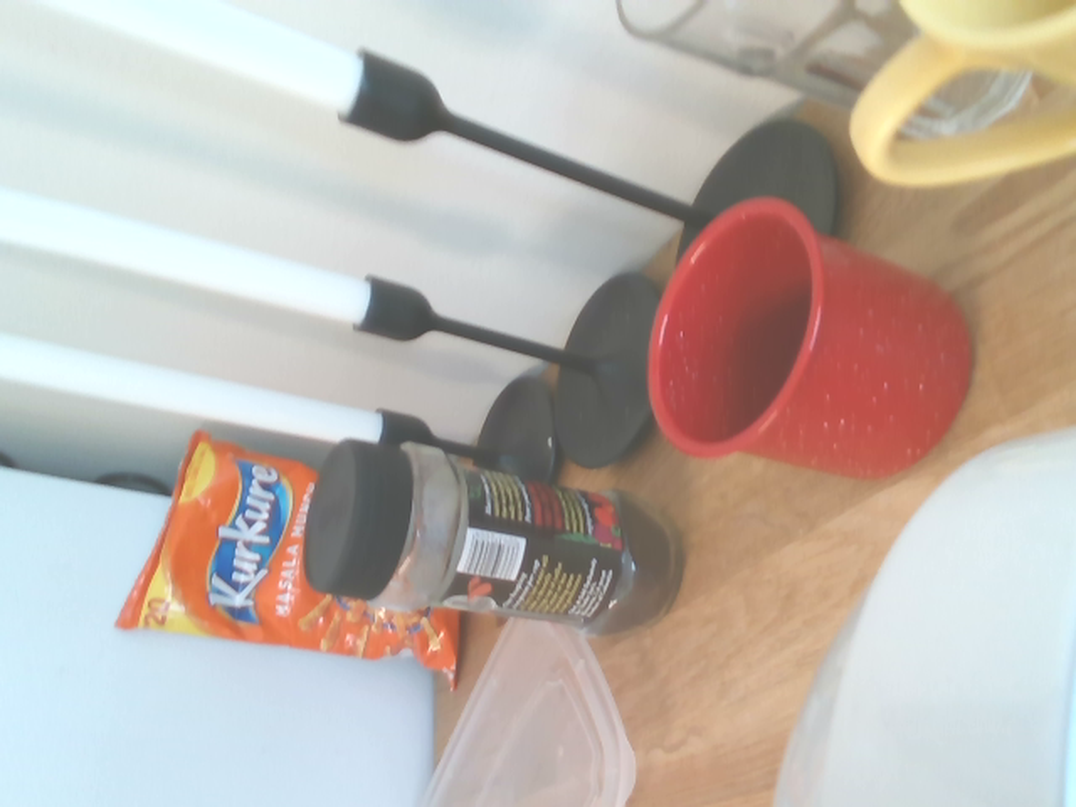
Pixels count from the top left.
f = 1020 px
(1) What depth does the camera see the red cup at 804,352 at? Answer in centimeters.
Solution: Roughly 29.5 centimeters.
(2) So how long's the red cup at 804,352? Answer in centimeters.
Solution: My estimate is 10.4 centimeters.
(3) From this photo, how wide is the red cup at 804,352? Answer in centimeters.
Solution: Somewhere near 6.9 centimeters.
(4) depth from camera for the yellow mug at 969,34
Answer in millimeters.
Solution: Maybe 227 millimeters.
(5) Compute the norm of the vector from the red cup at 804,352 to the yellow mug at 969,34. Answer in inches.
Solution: The distance is about 3.8 inches.
